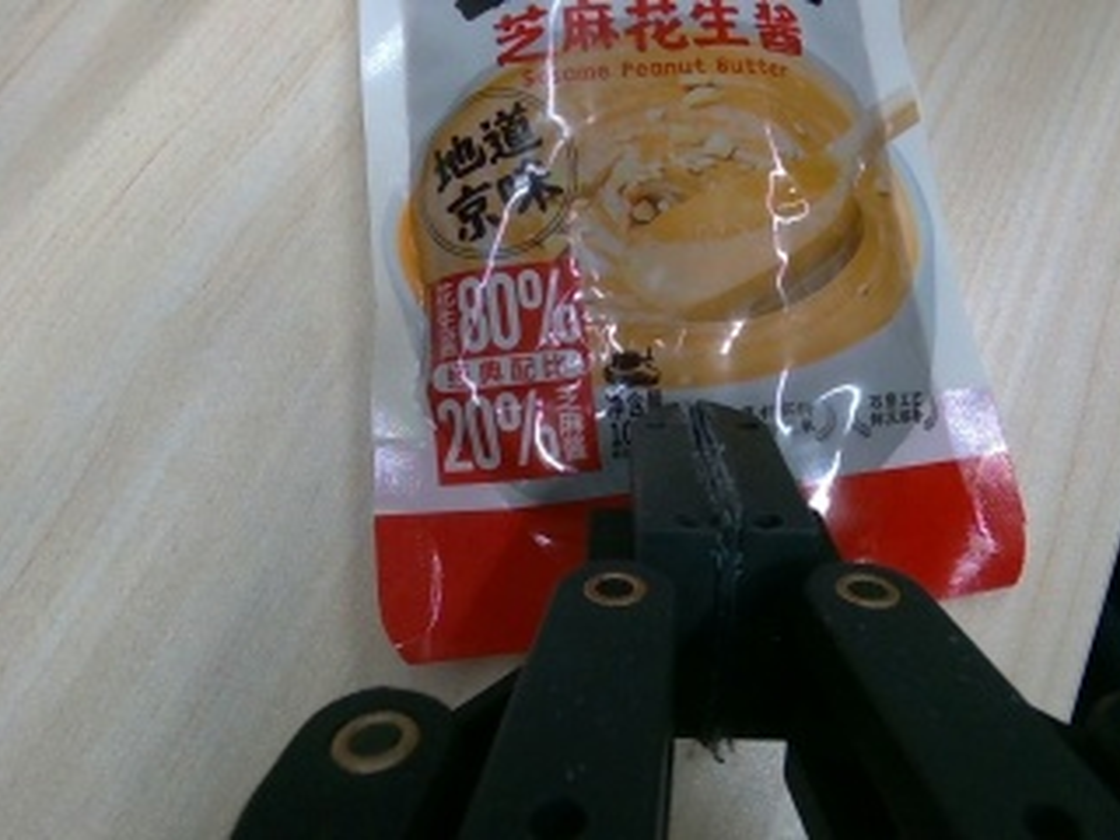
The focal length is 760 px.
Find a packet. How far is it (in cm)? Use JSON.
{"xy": [659, 239], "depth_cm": 11.1}
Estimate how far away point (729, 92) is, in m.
0.116
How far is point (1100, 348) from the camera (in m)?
0.129
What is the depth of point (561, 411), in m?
0.108
